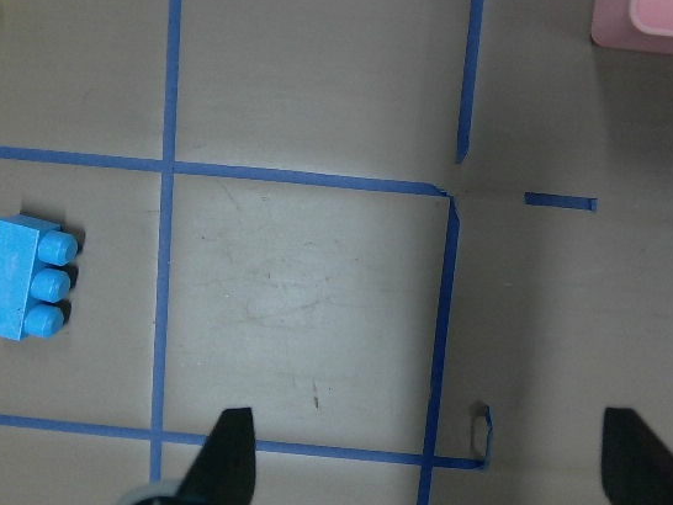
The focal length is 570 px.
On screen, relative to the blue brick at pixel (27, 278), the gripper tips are lower.
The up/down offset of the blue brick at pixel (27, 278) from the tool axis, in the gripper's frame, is 2.3 cm down.
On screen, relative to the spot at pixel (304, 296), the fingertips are lower.
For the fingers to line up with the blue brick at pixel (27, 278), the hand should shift 28.4 cm left.
